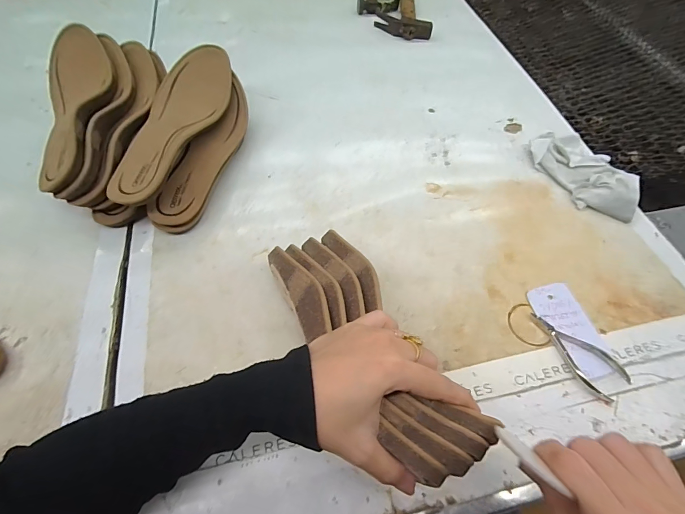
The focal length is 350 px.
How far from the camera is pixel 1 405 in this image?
0.326 metres

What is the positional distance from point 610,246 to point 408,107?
13.56 inches

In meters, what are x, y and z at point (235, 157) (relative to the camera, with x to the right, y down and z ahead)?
(-0.145, -0.135, 0.482)

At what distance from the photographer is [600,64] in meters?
0.724

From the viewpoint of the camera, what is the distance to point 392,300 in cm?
39.7

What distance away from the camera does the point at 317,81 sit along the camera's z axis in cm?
59.6

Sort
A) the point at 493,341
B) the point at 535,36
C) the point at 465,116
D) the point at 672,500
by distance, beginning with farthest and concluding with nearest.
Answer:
1. the point at 535,36
2. the point at 465,116
3. the point at 493,341
4. the point at 672,500

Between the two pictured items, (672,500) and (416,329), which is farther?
(416,329)

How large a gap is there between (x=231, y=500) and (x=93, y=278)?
0.275 metres

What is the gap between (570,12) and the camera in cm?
84.0

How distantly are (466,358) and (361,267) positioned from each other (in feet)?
0.477

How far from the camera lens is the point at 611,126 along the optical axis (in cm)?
62.0

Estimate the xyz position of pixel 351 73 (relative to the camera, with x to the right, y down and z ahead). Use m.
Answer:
(0.016, -0.315, 0.610)

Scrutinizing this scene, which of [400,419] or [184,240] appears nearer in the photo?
[400,419]

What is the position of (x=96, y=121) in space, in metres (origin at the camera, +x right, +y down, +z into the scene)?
(-0.289, -0.160, 0.417)

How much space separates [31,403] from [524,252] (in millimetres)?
536

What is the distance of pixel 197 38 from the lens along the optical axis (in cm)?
64.0

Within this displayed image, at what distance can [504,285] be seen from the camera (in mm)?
407

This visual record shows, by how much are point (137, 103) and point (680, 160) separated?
83.8 cm

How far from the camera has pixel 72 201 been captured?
1.340 ft

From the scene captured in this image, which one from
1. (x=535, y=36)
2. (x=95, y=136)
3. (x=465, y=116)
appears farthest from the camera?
(x=535, y=36)

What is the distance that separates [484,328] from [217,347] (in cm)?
27.7

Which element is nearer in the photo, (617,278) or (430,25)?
(617,278)
